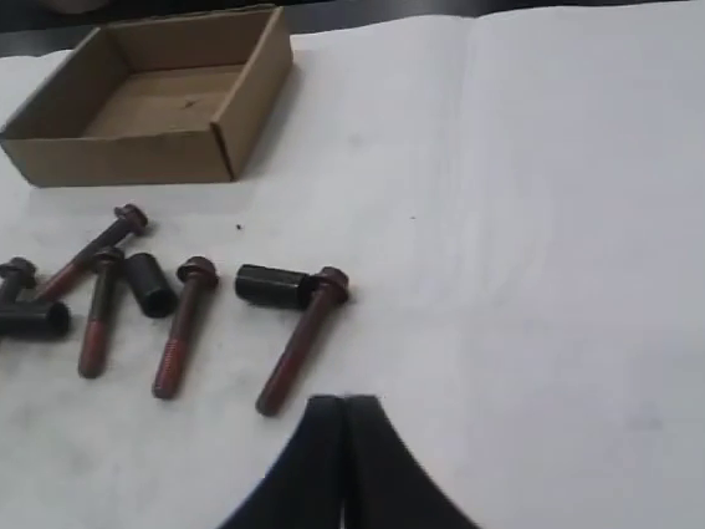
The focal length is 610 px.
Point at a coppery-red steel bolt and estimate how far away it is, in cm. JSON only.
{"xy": [301, 342], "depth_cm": 26.3}
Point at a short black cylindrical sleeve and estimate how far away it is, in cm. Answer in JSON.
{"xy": [271, 284], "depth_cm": 28.2}
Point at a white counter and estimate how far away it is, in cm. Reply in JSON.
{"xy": [568, 187], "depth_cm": 31.7}
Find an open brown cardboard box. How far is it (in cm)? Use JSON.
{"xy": [110, 157], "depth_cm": 36.9}
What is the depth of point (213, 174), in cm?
36.9
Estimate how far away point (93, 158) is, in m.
0.371
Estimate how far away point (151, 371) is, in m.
0.277
